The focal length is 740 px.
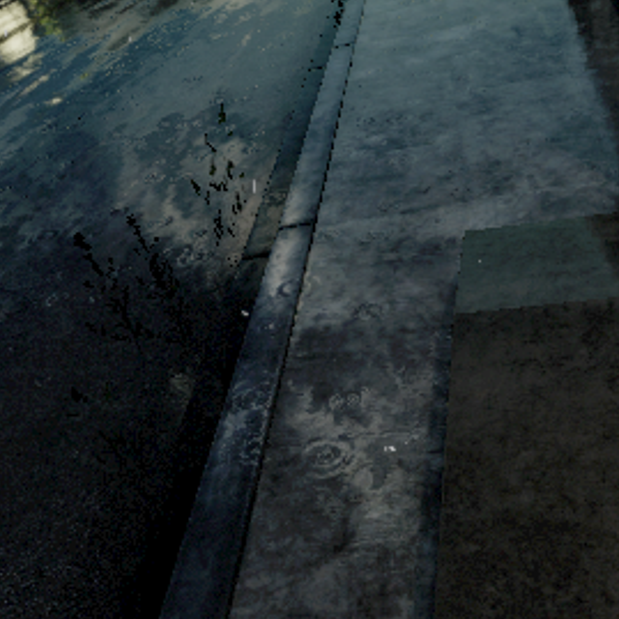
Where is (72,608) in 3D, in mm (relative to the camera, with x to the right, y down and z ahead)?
(-1240, 1578, 3852)

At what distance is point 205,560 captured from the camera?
350cm

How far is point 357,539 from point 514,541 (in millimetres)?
833

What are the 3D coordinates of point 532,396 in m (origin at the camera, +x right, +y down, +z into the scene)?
(1.12, 0.43, 3.57)

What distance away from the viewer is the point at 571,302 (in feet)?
13.7

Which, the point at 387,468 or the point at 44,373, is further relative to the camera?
the point at 44,373

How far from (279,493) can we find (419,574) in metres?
0.97

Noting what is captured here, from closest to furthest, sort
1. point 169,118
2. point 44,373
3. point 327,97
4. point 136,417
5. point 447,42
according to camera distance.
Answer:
point 136,417
point 44,373
point 327,97
point 447,42
point 169,118

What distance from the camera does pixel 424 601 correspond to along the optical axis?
297cm

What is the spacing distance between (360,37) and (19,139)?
16.7ft

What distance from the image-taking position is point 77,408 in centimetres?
550

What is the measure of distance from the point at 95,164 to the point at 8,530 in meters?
6.43

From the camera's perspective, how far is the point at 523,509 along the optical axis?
297 cm

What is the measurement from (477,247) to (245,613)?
3.20 metres

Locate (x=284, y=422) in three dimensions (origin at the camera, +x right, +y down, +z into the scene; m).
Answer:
(-0.14, 0.67, 4.31)

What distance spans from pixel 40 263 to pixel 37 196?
78.0 inches

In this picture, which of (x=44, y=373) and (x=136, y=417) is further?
(x=44, y=373)

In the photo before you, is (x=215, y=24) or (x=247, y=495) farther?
(x=215, y=24)

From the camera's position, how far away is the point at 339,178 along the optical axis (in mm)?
7219

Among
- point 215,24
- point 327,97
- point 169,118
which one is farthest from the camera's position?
point 215,24

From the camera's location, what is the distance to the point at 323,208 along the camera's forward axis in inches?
265

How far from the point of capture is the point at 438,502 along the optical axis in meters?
3.44

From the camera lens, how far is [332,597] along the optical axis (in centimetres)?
313
